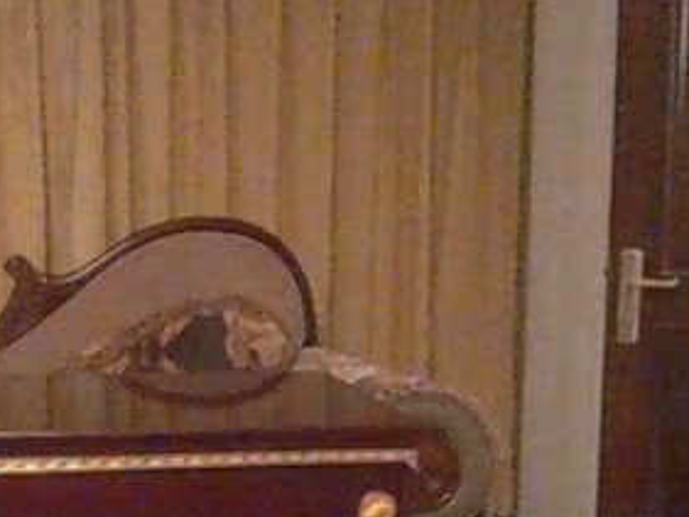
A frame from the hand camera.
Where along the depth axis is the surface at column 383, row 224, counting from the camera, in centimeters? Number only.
335.4
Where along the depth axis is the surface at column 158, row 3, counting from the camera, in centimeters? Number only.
312.6
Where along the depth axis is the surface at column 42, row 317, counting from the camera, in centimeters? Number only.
251.9
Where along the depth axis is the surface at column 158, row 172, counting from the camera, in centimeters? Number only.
311.2
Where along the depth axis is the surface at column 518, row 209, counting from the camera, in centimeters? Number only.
349.3
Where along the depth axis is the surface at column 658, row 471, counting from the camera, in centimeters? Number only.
256.9
